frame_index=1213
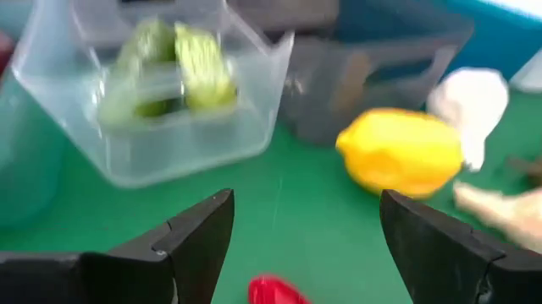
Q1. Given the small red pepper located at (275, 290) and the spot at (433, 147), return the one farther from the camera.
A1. The spot at (433, 147), it's more distant.

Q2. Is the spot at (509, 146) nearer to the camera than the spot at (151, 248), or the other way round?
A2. The spot at (151, 248), I think.

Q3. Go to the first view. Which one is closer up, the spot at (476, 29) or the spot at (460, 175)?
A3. The spot at (460, 175) is closer.

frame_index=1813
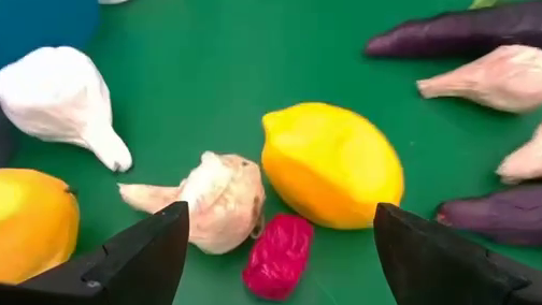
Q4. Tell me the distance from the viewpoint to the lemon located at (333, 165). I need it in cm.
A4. Roughly 14.3 centimeters from the viewpoint.

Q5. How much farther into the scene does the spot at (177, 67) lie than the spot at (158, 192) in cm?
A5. About 8.0 centimeters.

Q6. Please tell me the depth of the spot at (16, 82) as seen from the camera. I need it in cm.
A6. About 15.9 centimeters.

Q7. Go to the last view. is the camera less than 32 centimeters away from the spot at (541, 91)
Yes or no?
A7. Yes

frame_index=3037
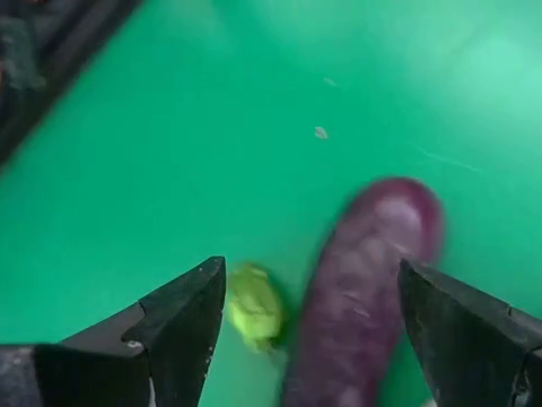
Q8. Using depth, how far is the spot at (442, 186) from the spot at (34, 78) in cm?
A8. Looks like 31.0 centimeters.

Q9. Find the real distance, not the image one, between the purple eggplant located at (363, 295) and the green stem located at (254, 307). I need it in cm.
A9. Roughly 5.1 centimeters.

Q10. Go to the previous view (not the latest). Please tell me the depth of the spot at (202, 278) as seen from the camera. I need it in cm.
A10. About 15.7 centimeters from the camera.

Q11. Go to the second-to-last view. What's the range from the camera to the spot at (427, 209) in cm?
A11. It's 18.2 centimeters away.

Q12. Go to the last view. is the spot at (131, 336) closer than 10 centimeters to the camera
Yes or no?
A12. Yes

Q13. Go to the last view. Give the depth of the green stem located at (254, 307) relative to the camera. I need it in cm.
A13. 15.7 centimeters or so.

